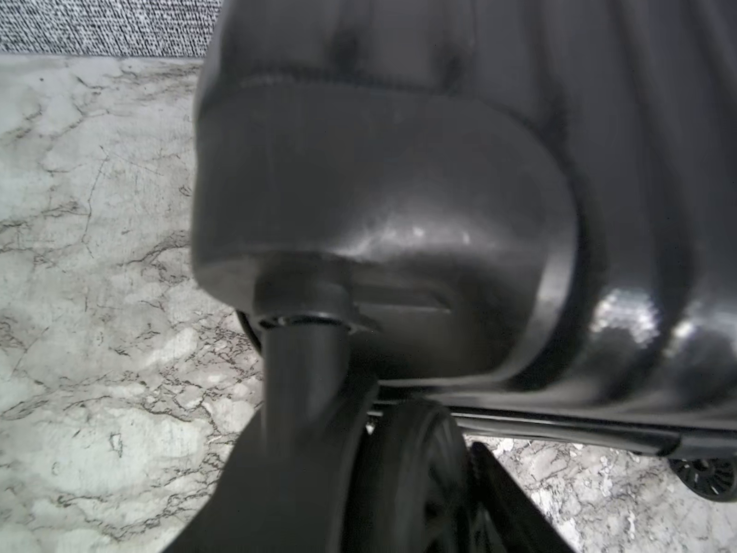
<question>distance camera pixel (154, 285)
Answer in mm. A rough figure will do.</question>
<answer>249 millimetres</answer>
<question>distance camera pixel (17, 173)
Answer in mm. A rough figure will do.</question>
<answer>258 millimetres</answer>
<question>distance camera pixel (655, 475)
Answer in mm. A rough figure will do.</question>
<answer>271 millimetres</answer>
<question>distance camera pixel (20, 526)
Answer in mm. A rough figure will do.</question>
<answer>192 millimetres</answer>
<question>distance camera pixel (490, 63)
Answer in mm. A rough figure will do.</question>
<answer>62 millimetres</answer>
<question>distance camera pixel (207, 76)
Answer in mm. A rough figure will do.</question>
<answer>63 millimetres</answer>
